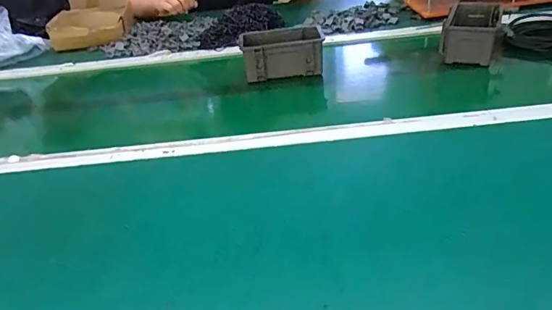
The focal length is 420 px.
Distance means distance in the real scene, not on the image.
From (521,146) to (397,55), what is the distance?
0.61 meters

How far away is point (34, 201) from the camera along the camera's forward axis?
60.7 centimetres

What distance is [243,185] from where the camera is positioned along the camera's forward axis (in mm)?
662

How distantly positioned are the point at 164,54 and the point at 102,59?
0.555 feet

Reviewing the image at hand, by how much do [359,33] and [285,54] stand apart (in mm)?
299

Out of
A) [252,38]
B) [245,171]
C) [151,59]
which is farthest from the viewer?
[151,59]

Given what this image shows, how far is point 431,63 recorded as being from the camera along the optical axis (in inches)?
45.18

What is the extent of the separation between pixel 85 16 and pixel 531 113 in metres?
1.17

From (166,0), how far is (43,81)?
0.42m

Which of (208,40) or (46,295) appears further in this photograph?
(208,40)

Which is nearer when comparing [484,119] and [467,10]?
[484,119]

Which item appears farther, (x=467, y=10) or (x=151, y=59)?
(x=151, y=59)

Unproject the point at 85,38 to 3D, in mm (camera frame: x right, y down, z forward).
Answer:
(-520, -320, 1160)

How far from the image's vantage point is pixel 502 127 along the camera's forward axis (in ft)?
2.15

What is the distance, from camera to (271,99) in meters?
0.92

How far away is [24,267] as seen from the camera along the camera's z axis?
1.823 ft

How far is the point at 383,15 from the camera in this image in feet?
3.72

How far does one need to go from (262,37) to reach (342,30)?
26.5cm

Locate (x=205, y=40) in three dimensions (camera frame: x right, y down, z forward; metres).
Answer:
(-0.185, -0.301, 1.113)

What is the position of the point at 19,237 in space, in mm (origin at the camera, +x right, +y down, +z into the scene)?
(-346, 111, 573)

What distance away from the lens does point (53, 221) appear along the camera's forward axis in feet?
1.92

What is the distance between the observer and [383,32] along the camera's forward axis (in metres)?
1.06

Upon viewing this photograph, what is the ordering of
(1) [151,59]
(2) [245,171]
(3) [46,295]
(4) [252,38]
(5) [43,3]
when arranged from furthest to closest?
(5) [43,3] → (1) [151,59] → (4) [252,38] → (2) [245,171] → (3) [46,295]
